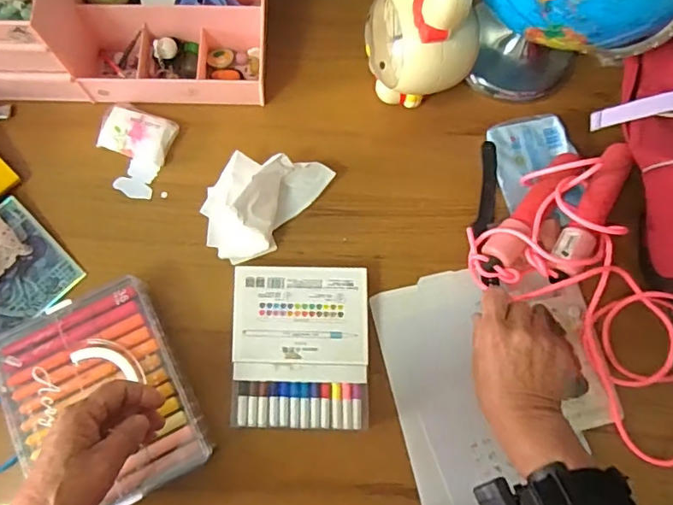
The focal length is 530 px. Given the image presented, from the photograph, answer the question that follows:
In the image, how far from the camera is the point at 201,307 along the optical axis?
0.590 metres

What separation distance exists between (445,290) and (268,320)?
19.7 centimetres

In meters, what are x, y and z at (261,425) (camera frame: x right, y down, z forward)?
(-0.079, 0.172, 0.540)

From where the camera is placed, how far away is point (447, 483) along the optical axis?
0.562 metres

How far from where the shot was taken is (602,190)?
58.8 centimetres

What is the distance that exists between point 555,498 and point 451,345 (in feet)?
0.599

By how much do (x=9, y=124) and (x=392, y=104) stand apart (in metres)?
0.477

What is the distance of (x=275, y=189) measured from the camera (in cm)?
58.8

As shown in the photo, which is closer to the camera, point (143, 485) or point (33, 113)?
point (143, 485)

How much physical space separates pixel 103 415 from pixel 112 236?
0.245 meters

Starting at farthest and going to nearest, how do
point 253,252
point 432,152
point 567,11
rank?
1. point 432,152
2. point 253,252
3. point 567,11

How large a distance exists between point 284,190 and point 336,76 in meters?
0.157

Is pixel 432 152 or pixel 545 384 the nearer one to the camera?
pixel 545 384

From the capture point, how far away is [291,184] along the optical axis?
609 mm

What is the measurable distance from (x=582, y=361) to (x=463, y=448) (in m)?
0.154

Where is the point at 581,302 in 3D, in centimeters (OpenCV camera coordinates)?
(25.4, 5.0, 59.6)

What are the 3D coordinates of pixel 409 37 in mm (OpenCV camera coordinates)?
(71, -219, 528)

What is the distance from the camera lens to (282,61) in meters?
0.642

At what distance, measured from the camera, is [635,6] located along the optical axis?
44.0 cm

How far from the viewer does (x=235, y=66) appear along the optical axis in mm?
631

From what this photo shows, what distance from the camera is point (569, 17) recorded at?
1.502 feet

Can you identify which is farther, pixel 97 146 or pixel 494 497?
pixel 97 146

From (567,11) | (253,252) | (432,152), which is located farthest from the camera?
(432,152)
